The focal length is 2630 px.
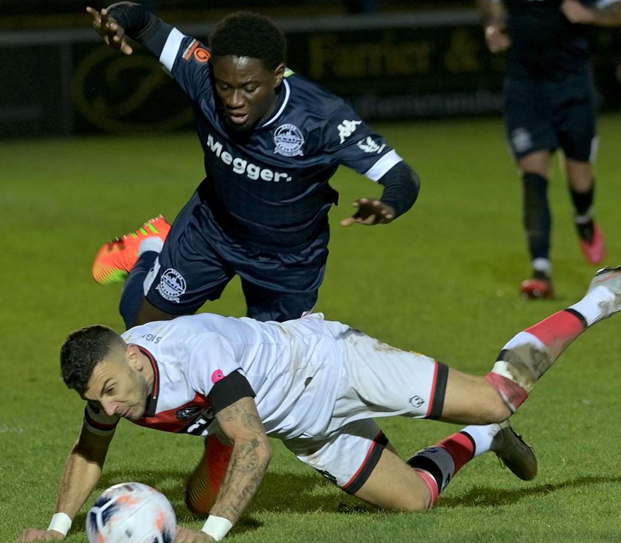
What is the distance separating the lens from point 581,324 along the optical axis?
35.8 ft

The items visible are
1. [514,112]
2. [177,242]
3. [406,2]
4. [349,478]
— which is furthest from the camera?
[406,2]

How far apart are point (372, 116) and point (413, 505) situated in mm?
31681

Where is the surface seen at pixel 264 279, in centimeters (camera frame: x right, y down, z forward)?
(-21, 4, 1201)

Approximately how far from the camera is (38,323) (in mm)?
18677

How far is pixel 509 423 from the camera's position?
40.7 feet

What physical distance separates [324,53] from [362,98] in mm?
937

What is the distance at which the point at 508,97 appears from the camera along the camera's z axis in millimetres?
19876

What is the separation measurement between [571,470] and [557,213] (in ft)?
52.1

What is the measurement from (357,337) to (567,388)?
15.4ft

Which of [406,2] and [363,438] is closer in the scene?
[363,438]

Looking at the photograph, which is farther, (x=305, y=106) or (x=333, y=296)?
(x=333, y=296)

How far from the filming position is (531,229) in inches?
772

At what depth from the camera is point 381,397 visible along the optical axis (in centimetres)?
998

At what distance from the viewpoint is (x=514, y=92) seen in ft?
65.1

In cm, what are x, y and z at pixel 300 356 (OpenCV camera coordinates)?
(-4, 32, 994)

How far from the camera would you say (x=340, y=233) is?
25782 mm

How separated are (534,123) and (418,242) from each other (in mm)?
5216

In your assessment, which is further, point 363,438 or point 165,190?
point 165,190

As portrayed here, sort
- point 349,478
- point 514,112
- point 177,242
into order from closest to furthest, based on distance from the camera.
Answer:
point 349,478 → point 177,242 → point 514,112

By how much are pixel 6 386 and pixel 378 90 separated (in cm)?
2646

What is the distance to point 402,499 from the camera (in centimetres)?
1028

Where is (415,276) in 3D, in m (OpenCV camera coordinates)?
(0.86, 0.04, 21.68)
